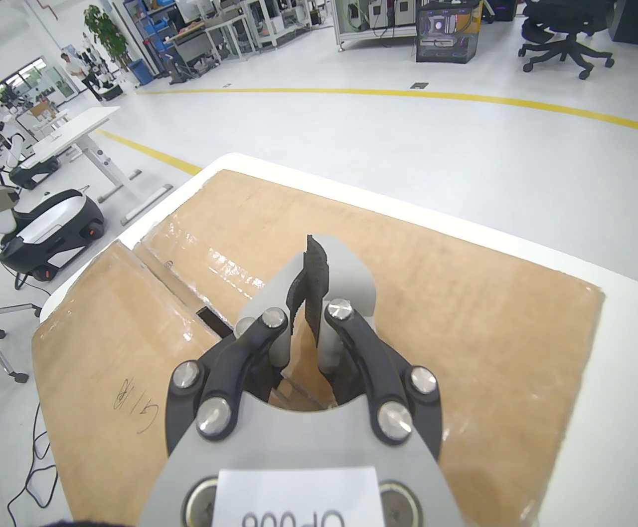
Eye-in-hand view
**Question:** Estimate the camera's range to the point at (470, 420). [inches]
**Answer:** It's about 3 in away.

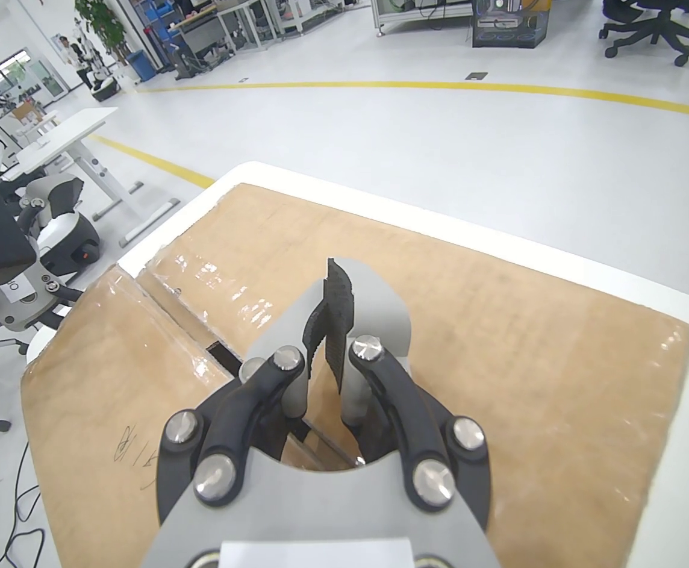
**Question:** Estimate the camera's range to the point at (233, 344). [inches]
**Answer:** It's about 6 in away.

